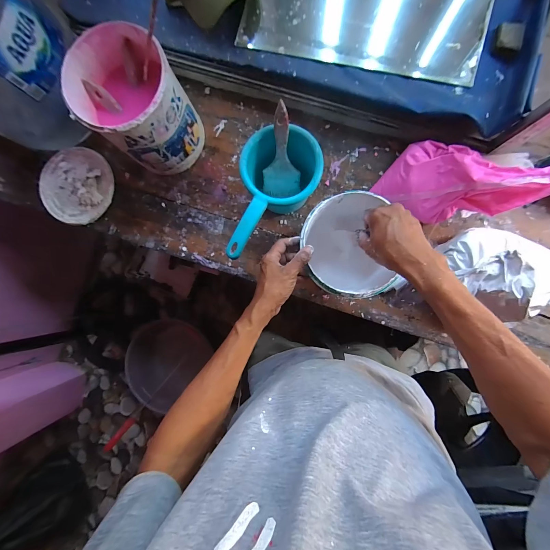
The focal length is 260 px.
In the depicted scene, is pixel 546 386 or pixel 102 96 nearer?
pixel 546 386

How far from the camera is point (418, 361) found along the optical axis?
1255mm

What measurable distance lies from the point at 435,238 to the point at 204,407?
21.42 inches

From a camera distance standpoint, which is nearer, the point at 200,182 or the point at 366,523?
the point at 366,523

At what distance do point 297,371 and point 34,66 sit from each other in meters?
0.686

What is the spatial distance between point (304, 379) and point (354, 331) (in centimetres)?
85.4

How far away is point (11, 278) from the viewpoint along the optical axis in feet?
3.312

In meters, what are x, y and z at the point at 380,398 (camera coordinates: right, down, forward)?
(0.127, 0.149, 0.309)

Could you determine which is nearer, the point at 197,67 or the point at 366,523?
the point at 366,523

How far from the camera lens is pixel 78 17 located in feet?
1.976

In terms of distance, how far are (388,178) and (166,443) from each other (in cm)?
58.4

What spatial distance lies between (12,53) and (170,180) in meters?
0.298

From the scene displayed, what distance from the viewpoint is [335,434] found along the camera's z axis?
0.822 ft

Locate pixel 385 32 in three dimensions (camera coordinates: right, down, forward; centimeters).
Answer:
(37.0, -81.6, 86.2)

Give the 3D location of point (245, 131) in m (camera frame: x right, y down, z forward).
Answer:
(-0.068, -0.335, 0.599)

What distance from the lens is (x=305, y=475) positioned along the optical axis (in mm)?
208

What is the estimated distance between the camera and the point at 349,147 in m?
0.575

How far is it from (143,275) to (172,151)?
1.022 m

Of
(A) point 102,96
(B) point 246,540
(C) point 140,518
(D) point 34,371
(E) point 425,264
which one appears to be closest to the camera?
(B) point 246,540

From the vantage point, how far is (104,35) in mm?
451

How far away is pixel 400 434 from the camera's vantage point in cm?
28.5

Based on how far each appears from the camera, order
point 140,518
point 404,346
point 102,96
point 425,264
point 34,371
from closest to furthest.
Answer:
1. point 140,518
2. point 425,264
3. point 102,96
4. point 34,371
5. point 404,346

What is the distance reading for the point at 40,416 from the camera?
3.702ft
